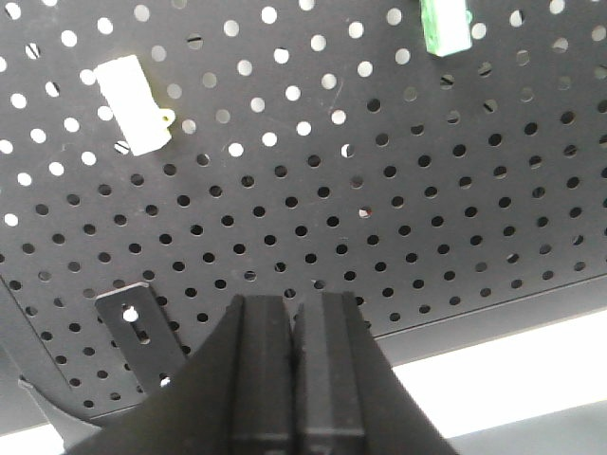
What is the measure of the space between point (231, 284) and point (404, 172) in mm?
99

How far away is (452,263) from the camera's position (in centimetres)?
22.9

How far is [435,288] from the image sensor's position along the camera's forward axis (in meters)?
0.23

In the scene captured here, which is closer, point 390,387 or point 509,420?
point 390,387

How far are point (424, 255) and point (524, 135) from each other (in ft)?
0.23

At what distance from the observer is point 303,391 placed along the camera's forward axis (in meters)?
0.08

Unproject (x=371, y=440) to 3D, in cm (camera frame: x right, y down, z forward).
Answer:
(1.0, 3.1, 6.3)

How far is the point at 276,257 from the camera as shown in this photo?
22.5cm

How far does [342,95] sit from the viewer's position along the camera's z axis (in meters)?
0.20

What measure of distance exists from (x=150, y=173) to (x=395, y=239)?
11.7 centimetres

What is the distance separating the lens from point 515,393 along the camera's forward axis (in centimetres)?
23.8

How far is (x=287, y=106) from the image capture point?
7.78 inches

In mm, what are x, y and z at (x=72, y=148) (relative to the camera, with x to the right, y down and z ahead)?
(-95, -25, 203)

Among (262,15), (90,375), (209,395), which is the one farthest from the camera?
(90,375)

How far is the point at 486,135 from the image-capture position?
8.06 inches

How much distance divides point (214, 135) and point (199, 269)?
6.7cm

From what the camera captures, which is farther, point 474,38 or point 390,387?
point 474,38

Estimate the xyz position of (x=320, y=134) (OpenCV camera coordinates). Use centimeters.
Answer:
(1.2, -3.1, 20.3)

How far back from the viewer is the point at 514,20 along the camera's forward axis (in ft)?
0.63

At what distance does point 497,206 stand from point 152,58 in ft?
0.54

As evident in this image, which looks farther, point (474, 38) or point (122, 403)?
point (122, 403)

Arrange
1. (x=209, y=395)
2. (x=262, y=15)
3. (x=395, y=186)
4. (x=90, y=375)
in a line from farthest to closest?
(x=90, y=375) → (x=395, y=186) → (x=262, y=15) → (x=209, y=395)

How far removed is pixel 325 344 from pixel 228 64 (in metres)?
0.14
